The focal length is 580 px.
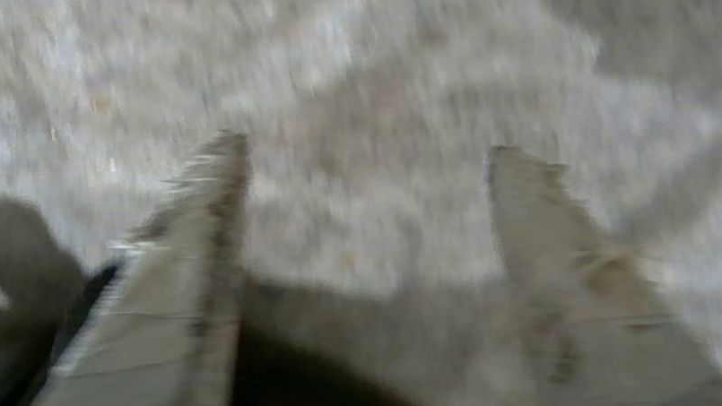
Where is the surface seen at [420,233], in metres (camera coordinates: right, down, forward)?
(0.036, 0.020, 0.371)

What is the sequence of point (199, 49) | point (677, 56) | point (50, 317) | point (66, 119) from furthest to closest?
point (50, 317) → point (66, 119) → point (199, 49) → point (677, 56)

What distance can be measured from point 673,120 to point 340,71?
0.169 metres

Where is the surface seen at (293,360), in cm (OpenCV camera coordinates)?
(-5.6, 13.0, 47.4)

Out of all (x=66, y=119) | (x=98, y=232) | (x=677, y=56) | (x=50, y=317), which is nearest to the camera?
(x=677, y=56)

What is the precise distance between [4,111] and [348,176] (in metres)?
0.232

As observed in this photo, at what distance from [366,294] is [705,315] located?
212 mm

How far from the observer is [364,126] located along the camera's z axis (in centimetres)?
33.1

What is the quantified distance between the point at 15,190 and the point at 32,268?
8.5cm

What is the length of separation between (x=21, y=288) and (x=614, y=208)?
46.8 centimetres

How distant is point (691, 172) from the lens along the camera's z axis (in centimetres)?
31.4

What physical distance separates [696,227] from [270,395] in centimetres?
31.5

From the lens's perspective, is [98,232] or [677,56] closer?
[677,56]

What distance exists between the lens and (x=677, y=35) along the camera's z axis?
0.274m

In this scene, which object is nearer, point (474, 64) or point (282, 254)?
point (474, 64)

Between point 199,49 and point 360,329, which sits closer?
point 199,49

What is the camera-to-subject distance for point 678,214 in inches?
13.01

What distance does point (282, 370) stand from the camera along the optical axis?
1.562ft

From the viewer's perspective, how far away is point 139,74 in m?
0.333

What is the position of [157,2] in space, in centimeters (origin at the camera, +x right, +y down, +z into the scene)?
(-11.0, -10.8, 30.4)

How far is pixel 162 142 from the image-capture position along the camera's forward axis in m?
0.361

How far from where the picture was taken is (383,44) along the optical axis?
299 mm

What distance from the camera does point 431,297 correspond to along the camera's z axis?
403 millimetres
